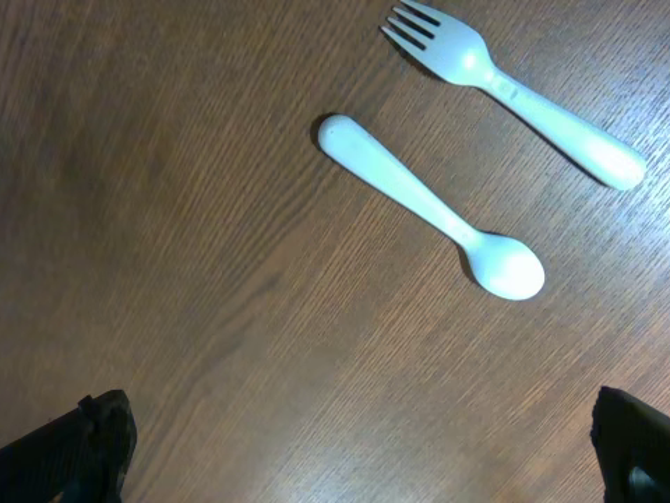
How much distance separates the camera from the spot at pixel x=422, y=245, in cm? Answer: Around 26.2 centimetres.
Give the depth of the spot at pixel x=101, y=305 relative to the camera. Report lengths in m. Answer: Around 0.286 metres.
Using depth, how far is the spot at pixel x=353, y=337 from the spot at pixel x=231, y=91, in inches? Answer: Around 6.3 inches.
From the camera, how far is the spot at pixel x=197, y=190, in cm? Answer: Around 25.7 centimetres.
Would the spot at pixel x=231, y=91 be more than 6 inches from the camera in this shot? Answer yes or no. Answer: Yes.
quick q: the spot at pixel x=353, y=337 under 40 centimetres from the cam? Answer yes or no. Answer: Yes.
